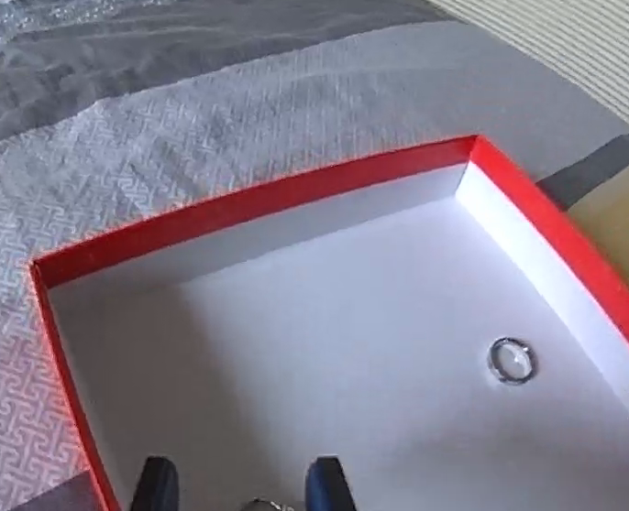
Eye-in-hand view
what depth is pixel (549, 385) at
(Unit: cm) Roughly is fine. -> Around 22cm.
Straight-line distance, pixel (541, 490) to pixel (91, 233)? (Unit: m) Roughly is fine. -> Around 0.21m.
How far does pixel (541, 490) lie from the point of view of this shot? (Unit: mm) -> Around 186mm.
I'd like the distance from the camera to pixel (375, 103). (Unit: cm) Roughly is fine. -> Around 33cm.
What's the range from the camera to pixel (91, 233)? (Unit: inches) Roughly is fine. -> Around 9in.
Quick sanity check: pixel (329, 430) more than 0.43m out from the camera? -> No.
